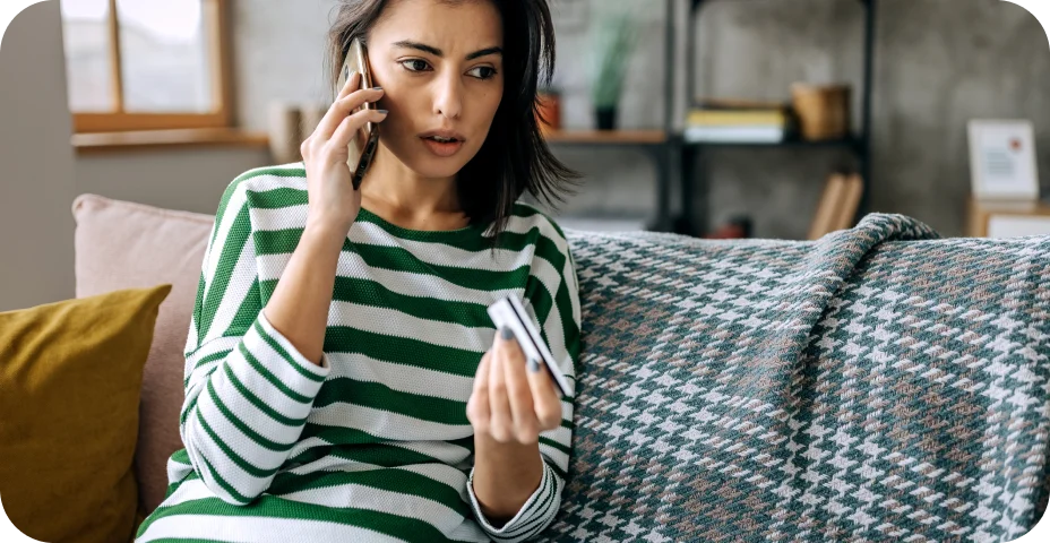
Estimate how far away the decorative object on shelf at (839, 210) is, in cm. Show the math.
Edges: (840, 172), (816, 239)
True span ≈ 23.4 cm
Apparent span = √((840 - 816)² + (239 - 172)²) = 71 px
Focal length ≈ 910 px
Distance = focal length × true span / apparent span = 910 × 23.4 / 71 = 299.9 cm
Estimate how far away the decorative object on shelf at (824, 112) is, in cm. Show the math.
Edges: (792, 106), (850, 106)
True span ≈ 19.2 cm
Apparent span = 850 - 792 = 58 px
Distance = focal length × true span / apparent span = 910 × 19.2 / 58 = 301.2 cm
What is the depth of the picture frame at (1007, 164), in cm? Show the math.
Edges: (1003, 119), (1003, 200)
True span ≈ 26.3 cm
Apparent span = 200 - 119 = 81 px
Distance = focal length × true span / apparent span = 910 × 26.3 / 81 = 295.5 cm
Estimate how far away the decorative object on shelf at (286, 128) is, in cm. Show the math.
Edges: (285, 102), (284, 163)
True span ≈ 23.1 cm
Apparent span = √((285 - 284)² + (163 - 102)²) = 61 px
Distance = focal length × true span / apparent span = 910 × 23.1 / 61 = 344.6 cm
